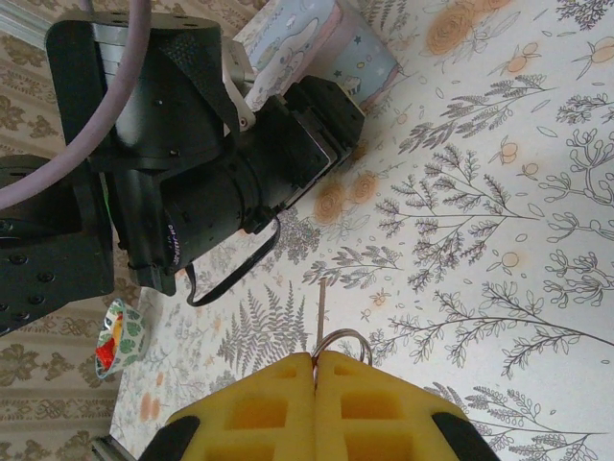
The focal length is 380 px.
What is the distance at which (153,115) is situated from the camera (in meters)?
0.16

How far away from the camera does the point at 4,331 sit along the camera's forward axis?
0.17 m

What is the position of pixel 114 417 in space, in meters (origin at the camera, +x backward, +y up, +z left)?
(-0.637, -0.322, 0.336)

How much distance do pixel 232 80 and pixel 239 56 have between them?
1.10 inches

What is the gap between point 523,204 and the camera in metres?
0.22

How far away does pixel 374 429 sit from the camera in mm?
60

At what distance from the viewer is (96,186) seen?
0.17m

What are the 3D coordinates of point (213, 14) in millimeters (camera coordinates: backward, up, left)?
(-660, 383, 171)

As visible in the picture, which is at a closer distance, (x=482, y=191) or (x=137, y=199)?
(x=137, y=199)

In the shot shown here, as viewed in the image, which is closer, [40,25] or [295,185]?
[295,185]

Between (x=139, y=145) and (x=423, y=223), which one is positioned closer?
(x=139, y=145)

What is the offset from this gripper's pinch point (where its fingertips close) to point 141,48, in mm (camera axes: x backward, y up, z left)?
(-46, 104, 64)

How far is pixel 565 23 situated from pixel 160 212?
0.26m

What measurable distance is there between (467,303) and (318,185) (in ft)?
0.62

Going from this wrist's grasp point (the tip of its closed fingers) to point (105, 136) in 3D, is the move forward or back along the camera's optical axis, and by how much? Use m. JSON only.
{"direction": "forward", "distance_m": 0.052}

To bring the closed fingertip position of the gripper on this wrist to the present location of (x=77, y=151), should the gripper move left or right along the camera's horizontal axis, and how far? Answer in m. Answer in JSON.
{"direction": "left", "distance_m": 0.089}

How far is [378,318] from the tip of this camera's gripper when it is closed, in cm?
18.8

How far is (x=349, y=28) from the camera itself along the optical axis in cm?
28.5

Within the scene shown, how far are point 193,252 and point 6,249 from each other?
3.08 inches

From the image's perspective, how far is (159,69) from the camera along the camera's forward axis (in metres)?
0.15

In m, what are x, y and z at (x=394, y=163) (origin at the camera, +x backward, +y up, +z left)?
(-0.301, 0.053, -0.068)

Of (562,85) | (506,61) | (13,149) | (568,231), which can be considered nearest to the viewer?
(568,231)

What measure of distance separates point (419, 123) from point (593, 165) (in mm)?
127

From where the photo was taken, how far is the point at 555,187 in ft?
0.67

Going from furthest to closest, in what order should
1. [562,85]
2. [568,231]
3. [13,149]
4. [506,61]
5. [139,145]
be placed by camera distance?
[13,149] > [506,61] > [562,85] > [568,231] > [139,145]

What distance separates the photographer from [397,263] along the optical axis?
27.3cm
